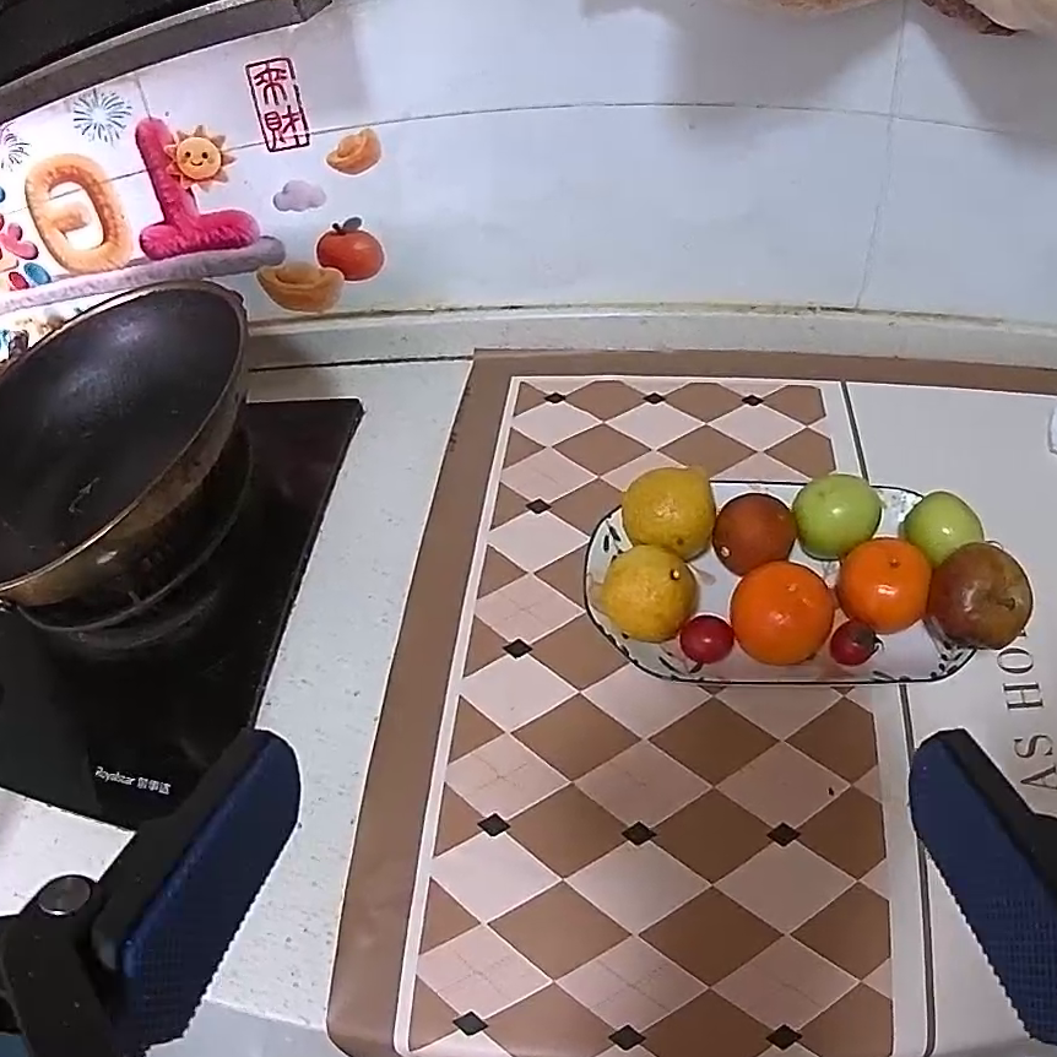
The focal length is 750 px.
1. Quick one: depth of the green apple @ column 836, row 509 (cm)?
The depth of the green apple @ column 836, row 509 is 47.8 centimeters.
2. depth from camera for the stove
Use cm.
The stove is at a depth of 46.1 centimeters.
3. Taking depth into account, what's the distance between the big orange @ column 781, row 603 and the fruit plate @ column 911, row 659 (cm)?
The distance of the big orange @ column 781, row 603 from the fruit plate @ column 911, row 659 is about 10.2 centimeters.
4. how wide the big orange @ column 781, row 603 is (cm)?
The physical width of the big orange @ column 781, row 603 comes out to 6.3 centimeters.
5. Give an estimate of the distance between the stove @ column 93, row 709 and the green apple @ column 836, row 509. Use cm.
The green apple @ column 836, row 509 lies at a distance from the stove @ column 93, row 709 of about 55.8 centimeters.
